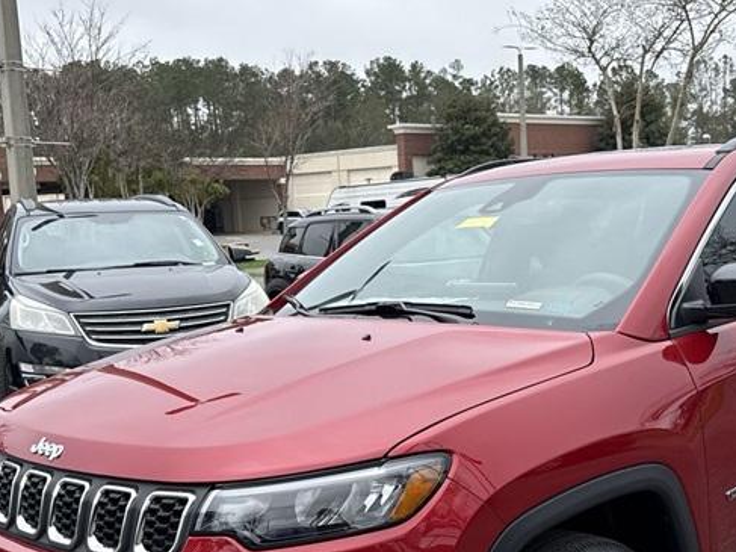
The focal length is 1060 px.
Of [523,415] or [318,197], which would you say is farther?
[318,197]

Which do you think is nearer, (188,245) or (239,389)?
(239,389)

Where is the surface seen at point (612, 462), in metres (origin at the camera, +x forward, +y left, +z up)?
(2.59, -0.61, -0.46)

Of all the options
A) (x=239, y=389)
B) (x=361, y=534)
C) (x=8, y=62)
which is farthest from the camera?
(x=8, y=62)

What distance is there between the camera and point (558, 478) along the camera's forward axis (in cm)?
246

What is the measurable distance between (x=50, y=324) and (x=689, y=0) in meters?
29.9

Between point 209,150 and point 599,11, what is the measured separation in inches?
956

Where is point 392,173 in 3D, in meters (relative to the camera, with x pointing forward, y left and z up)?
(56.37, -1.33, 5.31)

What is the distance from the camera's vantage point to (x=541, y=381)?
2568mm

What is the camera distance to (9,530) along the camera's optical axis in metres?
2.64

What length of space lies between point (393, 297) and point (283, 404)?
3.60 feet

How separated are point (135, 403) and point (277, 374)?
36 cm

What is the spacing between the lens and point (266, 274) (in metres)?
13.6

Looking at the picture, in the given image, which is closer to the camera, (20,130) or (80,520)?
(80,520)

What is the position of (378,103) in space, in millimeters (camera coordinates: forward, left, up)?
(80762, -908, 12701)

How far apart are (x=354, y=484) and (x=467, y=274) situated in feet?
4.72

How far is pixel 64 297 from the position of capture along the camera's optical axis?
7.72 metres

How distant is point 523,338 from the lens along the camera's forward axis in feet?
9.31

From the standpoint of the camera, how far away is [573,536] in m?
2.58

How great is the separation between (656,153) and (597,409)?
4.91 feet

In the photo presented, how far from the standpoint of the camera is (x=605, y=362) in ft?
8.91

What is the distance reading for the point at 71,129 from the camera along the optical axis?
90.8ft

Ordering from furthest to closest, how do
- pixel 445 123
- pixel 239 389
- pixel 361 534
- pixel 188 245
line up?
pixel 445 123 → pixel 188 245 → pixel 239 389 → pixel 361 534
